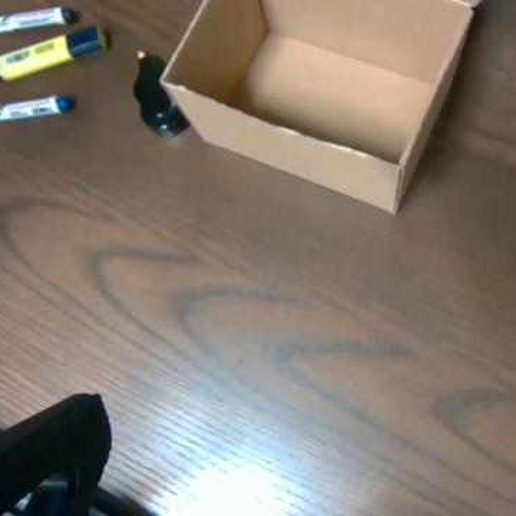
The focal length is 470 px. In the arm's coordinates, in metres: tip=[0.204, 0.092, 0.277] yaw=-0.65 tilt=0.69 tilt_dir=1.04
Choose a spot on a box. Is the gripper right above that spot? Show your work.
Box: pixel (306, 80)
Where the gripper would land: (358, 390)
Offset right in the picture ≈ -0.047 m
Offset up in the picture ≈ 0.282 m
Picture right, in the arm's axes = (cos(yaw), sin(yaw)) = (cos(-0.65), sin(-0.65)) = (0.796, -0.605)
Picture up, in the arm's axes = (-sin(yaw), cos(yaw)) = (0.605, 0.796)
Move = offset right × picture right + offset up × picture up = -0.047 × (0.796, -0.605) + 0.282 × (0.605, 0.796) = (0.133, 0.253) m
Goal = tip + move = (0.204, 0.092) + (0.133, 0.253) = (0.337, 0.345) m
Length of the move = √(0.133² + 0.253²) = 0.286 m
Lined up (within 0.02 m)? 0.286 ≥ 0.02, so no
